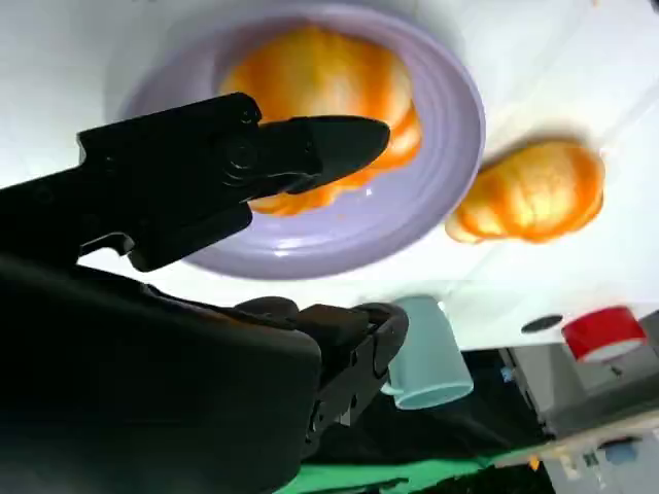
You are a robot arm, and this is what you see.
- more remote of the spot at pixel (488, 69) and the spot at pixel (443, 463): the spot at pixel (443, 463)
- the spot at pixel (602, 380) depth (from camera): 67 inches
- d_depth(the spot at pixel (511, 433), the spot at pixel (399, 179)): 26 inches
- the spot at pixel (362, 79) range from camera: 6 inches
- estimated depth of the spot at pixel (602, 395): 67 inches
